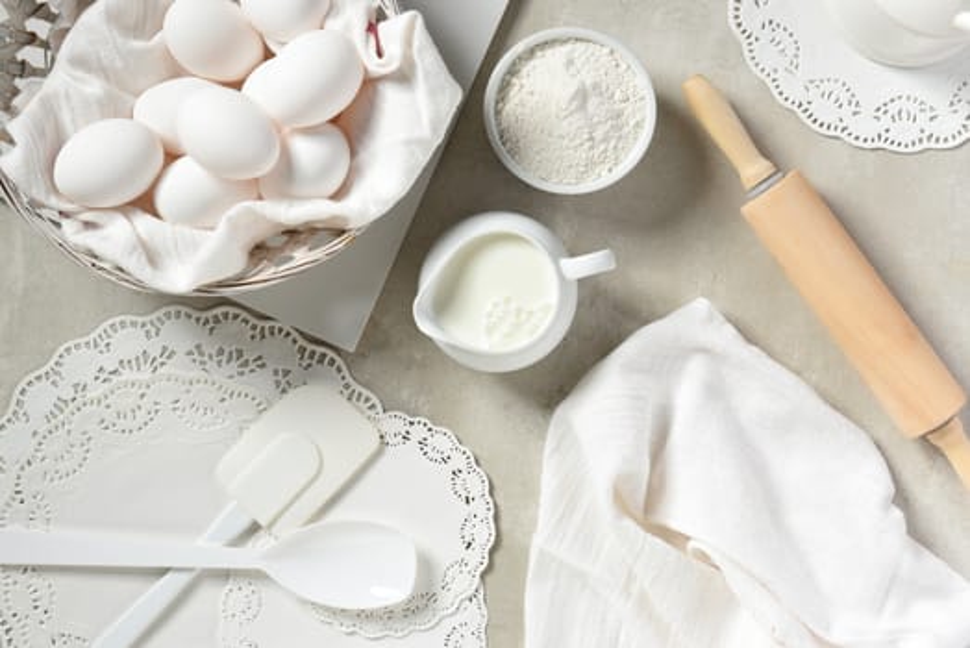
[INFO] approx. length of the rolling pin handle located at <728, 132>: 6.8 cm
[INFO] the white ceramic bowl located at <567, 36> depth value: 92.9 cm
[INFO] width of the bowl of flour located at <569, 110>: 8.9 cm
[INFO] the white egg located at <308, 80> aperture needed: 4.3 cm
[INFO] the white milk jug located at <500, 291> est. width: 8.3 cm
